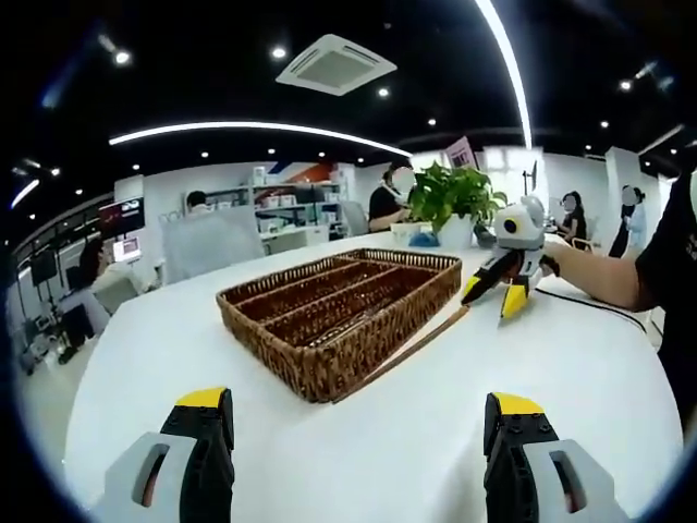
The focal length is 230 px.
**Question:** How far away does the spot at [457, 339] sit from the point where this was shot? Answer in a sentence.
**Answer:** It's 23.9 centimetres away.

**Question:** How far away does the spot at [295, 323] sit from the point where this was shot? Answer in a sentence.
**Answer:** It's 24.5 centimetres away.

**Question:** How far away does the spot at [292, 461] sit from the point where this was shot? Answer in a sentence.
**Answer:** It's 10.9 centimetres away.

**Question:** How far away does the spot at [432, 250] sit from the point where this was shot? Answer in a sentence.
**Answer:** It's 77.9 centimetres away.

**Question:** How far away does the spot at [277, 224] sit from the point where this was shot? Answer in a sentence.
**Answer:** It's 336.6 centimetres away.

